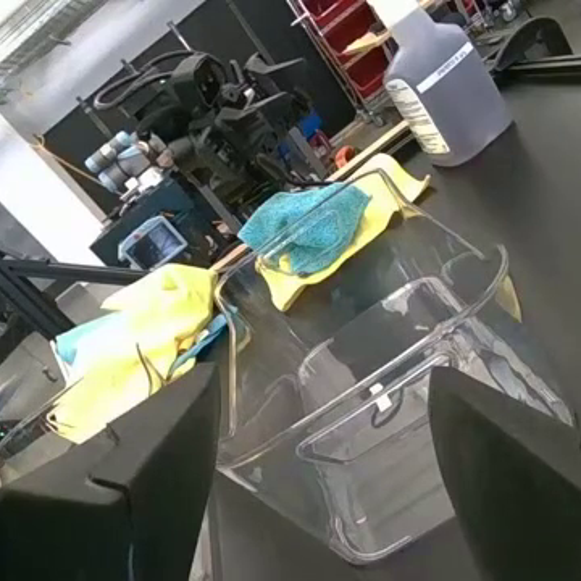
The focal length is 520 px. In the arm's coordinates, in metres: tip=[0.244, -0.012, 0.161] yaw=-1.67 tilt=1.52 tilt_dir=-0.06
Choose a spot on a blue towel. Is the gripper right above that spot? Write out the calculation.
Blue towel: pixel (318, 242)
Spot straight below the gripper: below the picture
Error right in the picture ≈ -0.020 m
Error up in the picture ≈ 0.255 m
Picture right, in the arm's axes = (cos(yaw), sin(yaw)) = (cos(-1.67), sin(-1.67)) = (-0.099, -0.995)
Picture up, in the arm's axes = (-sin(yaw), cos(yaw)) = (0.995, -0.099)
Move = error right * picture right + error up * picture up = -0.020 * (-0.099, -0.995) + 0.255 * (0.995, -0.099) = (0.256, -0.005) m
Goal = tip + move = (0.244, -0.012) + (0.256, -0.005) = (0.500, -0.017) m
Distance to move = sqrt(0.256^2 + (-0.005)^2) = 0.256 m
Lined up (within 0.02 m)? 0.256 >= 0.02, so no
